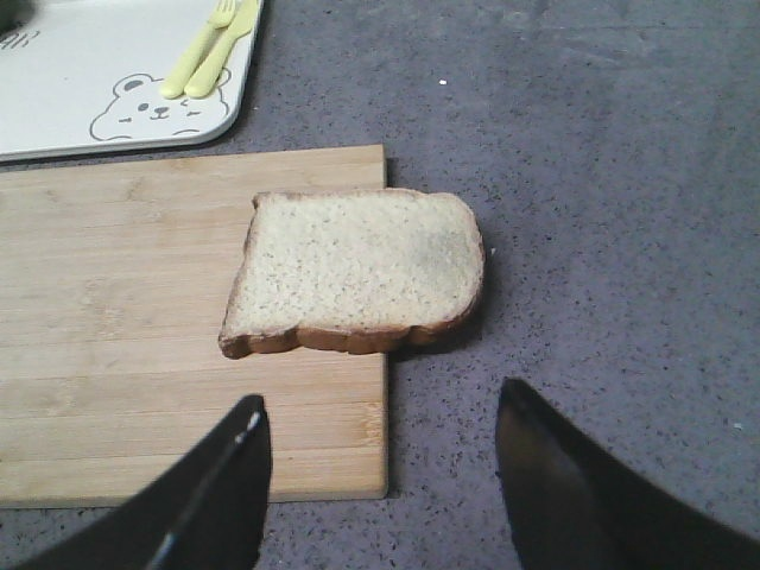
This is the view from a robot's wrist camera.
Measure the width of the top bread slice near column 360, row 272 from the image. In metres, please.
Close to 0.136 metres.
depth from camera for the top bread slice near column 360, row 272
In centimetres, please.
I'd say 32.1 centimetres.
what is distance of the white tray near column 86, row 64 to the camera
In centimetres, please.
Roughly 54.6 centimetres.
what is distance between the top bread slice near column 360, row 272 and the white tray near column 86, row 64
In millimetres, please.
Straight line: 394 millimetres.
